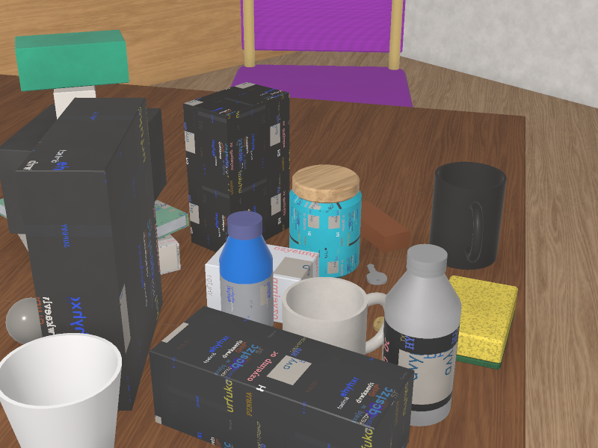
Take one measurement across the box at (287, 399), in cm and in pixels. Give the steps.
Real size ≈ 20.6 cm
Edges: (149, 357), (408, 436)
Apparent size = √((408 − 149)² + (436 − 357)²) = 271 px
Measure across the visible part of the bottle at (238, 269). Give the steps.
Real size ≈ 4.5 cm
Edges: (220, 270), (272, 268)
Apparent size = √((272 − 220)² + (270 − 268)²) = 52 px
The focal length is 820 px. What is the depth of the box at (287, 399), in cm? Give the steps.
Depth = focal length × real size / apparent size = 820 × 20.6 / 271 = 62.3 cm
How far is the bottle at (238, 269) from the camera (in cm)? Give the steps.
Depth = focal length × real size / apparent size = 820 × 4.5 / 52 = 71.0 cm
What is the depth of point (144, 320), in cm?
72.3
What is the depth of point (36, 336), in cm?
73.5
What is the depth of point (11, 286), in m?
0.846
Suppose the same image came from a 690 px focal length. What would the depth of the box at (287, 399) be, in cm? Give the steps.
Depth = focal length × real size / apparent size = 690 × 20.6 / 271 = 52.5 cm
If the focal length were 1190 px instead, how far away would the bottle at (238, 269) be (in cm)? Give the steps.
Depth = focal length × real size / apparent size = 1190 × 4.5 / 52 = 103.0 cm
